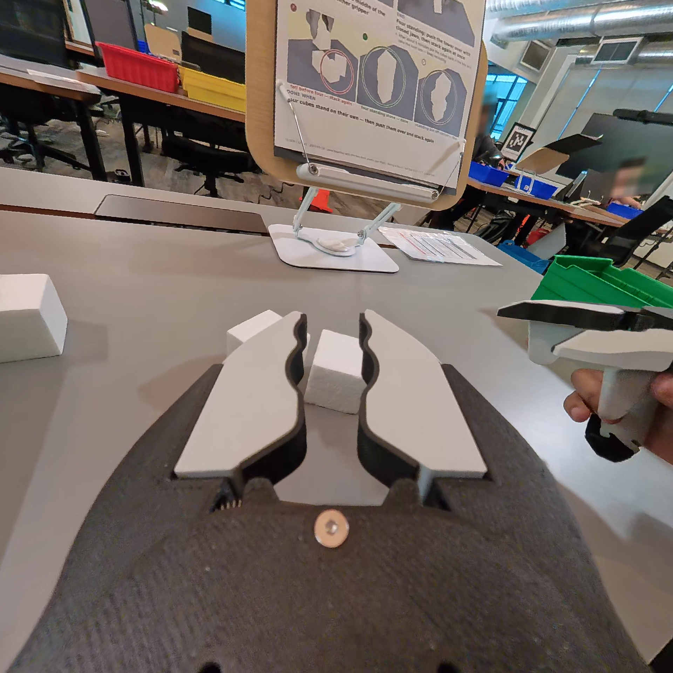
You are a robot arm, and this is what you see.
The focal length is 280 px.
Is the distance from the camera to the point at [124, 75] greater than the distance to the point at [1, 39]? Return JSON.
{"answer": false}

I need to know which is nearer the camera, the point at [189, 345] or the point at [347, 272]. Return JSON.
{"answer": "point at [189, 345]"}

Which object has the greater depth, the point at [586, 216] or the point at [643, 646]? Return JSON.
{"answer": "point at [586, 216]"}

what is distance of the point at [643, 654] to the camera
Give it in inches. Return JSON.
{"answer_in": 6.7}

